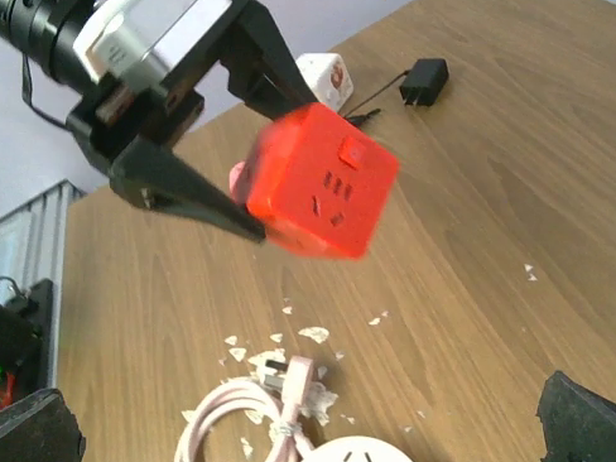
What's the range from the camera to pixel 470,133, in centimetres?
48.8 centimetres.

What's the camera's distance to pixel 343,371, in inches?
15.0 inches.

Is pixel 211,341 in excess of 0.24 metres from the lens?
Yes.

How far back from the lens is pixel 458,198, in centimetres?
44.2 centimetres.

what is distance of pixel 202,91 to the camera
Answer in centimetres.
72.6 centimetres.

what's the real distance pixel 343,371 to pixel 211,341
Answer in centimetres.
13.8 centimetres.

